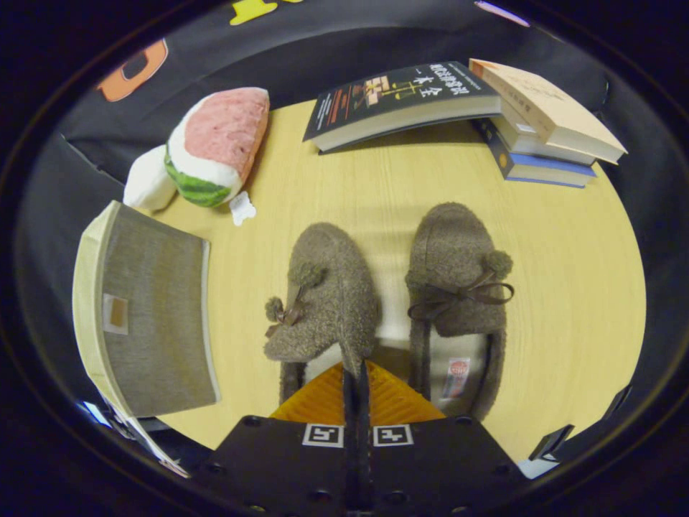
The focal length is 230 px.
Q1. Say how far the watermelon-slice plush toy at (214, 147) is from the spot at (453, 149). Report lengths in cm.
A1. ~33.1 cm

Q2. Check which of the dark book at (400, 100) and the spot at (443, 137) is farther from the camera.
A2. It's the spot at (443, 137).

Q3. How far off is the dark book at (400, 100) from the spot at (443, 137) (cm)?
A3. Around 10.0 cm.

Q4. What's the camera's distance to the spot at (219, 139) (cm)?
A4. Estimated at 24.5 cm.

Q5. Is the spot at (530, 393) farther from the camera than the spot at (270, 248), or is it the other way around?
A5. The farther one is the spot at (270, 248).

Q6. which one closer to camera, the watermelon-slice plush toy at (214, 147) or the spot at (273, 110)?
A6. The watermelon-slice plush toy at (214, 147) is closer.

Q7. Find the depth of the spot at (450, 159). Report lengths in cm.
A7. The camera is 26.3 cm from the spot at (450, 159).

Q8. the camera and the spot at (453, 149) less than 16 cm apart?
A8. No.

